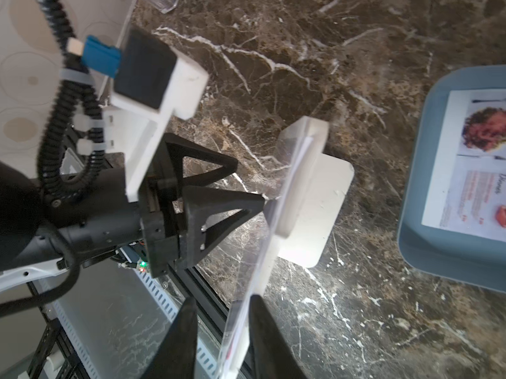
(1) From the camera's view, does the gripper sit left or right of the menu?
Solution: Left
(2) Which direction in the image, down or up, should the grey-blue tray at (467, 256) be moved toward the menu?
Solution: Up
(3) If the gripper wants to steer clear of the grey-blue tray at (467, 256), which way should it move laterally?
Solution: Left
